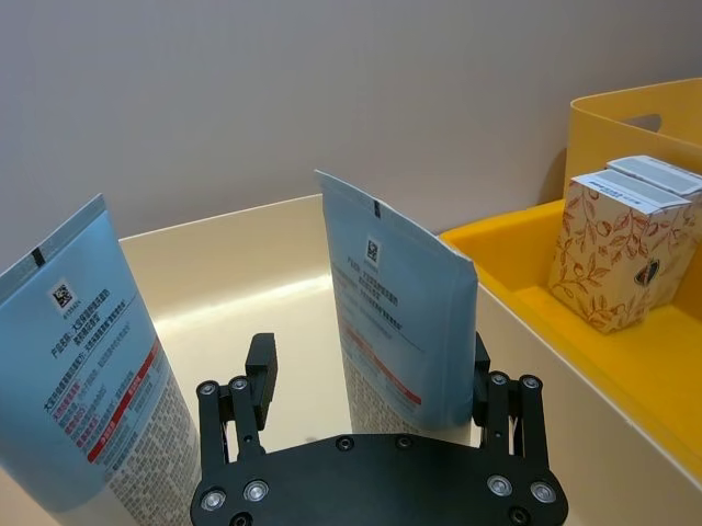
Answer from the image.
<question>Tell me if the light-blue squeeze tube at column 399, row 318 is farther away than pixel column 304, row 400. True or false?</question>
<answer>false</answer>
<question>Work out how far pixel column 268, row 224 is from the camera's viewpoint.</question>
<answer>0.369 m</answer>
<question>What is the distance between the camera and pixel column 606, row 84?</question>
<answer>0.432 m</answer>
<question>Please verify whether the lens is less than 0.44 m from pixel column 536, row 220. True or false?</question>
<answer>true</answer>
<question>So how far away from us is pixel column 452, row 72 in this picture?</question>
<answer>0.370 m</answer>
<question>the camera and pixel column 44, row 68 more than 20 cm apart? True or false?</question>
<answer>true</answer>
